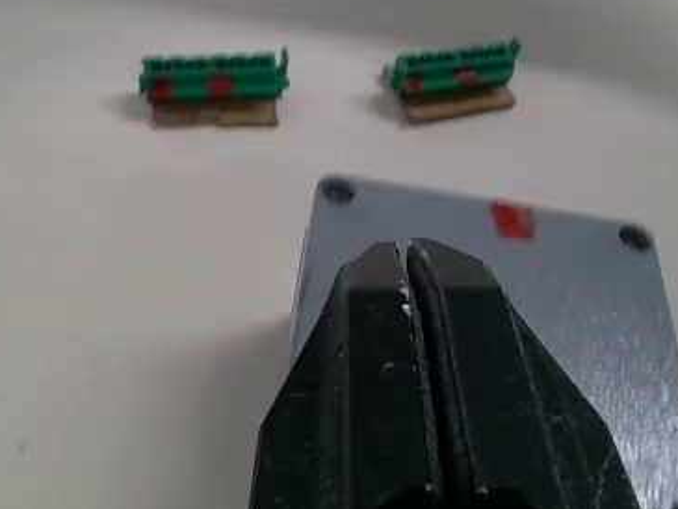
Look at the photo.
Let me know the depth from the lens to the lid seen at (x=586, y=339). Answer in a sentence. The estimated depth of the lid seen at (x=586, y=339) from the camera is 5.4 in.
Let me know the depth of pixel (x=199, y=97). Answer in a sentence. The estimated depth of pixel (x=199, y=97) from the camera is 8.6 in.
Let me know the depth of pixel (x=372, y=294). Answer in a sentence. The estimated depth of pixel (x=372, y=294) from the camera is 3.0 in.
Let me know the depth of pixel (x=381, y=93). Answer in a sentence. The estimated depth of pixel (x=381, y=93) from the camera is 9.5 in.
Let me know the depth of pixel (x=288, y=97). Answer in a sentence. The estimated depth of pixel (x=288, y=97) from the camera is 9.2 in.
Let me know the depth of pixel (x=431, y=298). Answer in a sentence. The estimated depth of pixel (x=431, y=298) from the camera is 3.0 in.
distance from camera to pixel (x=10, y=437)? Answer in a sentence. Seen from the camera, pixel (x=10, y=437) lies at a depth of 5.9 in.
